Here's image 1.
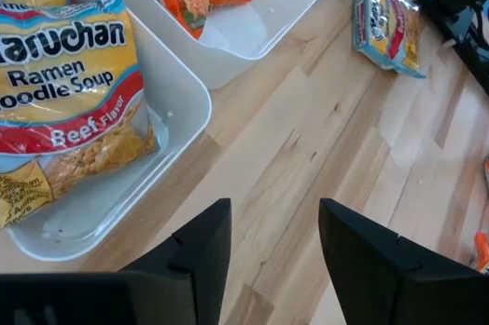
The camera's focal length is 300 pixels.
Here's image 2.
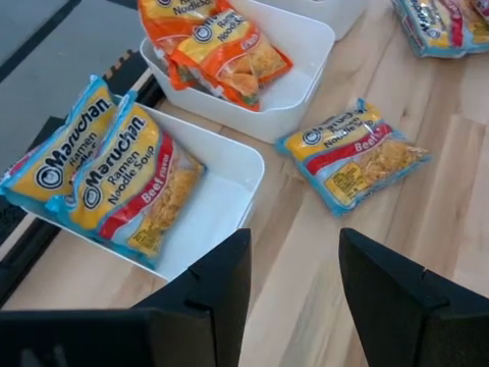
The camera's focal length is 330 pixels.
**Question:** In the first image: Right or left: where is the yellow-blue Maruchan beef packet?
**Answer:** right

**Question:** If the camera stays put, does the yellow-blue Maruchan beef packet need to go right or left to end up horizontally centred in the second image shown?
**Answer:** right

